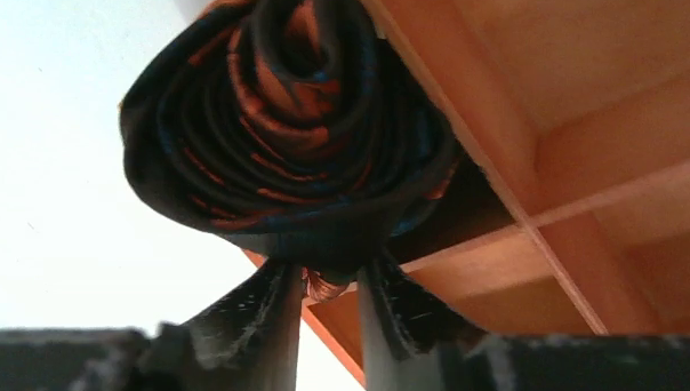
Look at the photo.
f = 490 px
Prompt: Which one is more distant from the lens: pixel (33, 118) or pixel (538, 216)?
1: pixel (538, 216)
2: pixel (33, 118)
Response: 2

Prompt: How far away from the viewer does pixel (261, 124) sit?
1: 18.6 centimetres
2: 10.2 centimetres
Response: 2

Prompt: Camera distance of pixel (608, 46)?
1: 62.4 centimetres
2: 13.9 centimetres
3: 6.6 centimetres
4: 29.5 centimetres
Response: 2

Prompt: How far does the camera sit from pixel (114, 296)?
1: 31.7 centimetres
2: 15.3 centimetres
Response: 1

